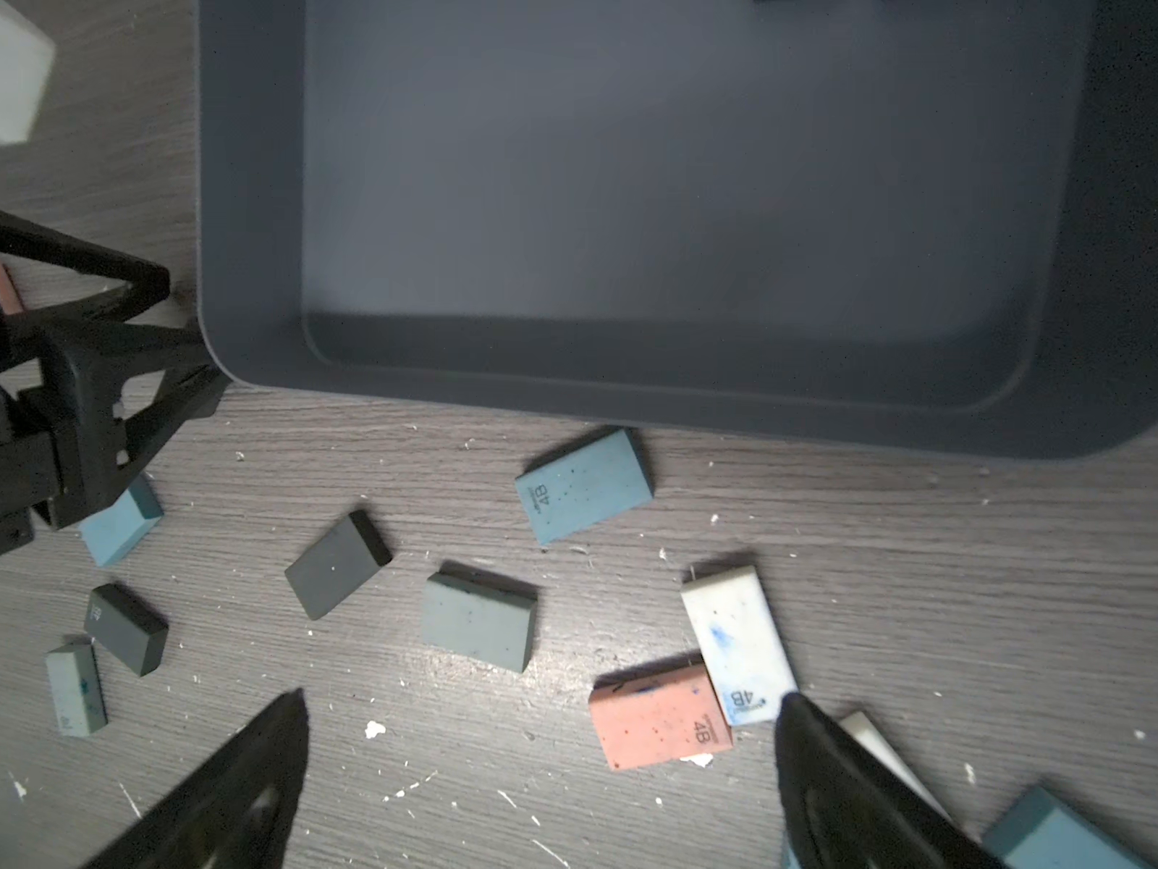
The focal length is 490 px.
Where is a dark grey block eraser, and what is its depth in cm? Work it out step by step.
Pixel: (127, 628)
Endpoints: (89, 598), (161, 656)
Apparent span = √((161 − 89)² + (656 − 598)²) = 92 px
Physical span ≈ 4.8 cm
Distance from the camera = focal length × physical span ÷ apparent span = 490 × 4.8 ÷ 92 = 25.6 cm
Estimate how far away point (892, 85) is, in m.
0.14
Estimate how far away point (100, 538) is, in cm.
24.8
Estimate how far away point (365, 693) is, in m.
0.22
